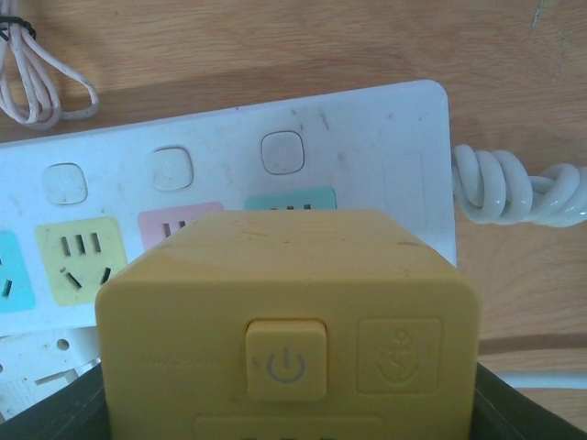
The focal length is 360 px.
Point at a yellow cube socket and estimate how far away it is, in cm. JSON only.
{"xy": [310, 324], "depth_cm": 5.3}
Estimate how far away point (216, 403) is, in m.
0.058
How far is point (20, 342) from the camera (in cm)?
16.4
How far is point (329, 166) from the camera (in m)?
0.131
